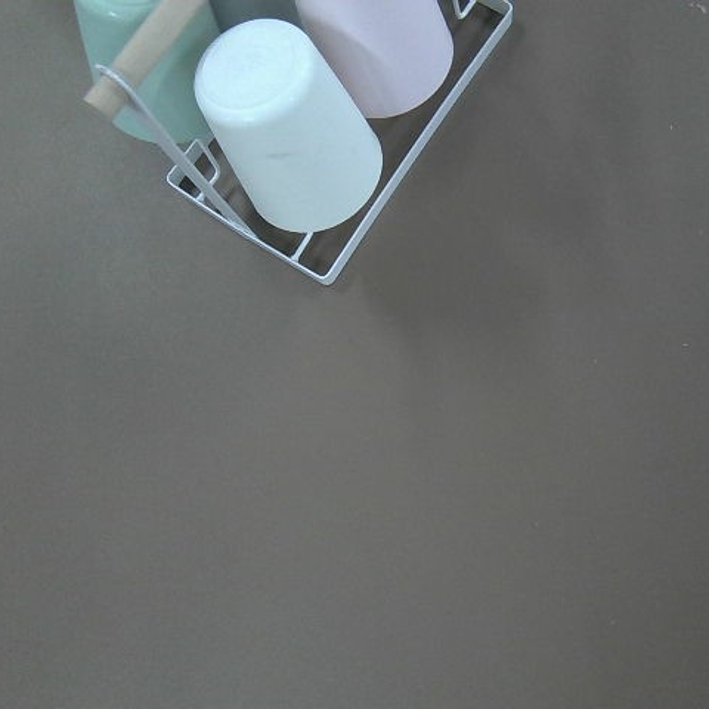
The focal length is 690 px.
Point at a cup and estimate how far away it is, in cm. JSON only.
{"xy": [302, 148], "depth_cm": 31.4}
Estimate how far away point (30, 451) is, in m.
0.438
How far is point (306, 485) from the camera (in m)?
0.421
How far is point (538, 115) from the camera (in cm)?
45.7
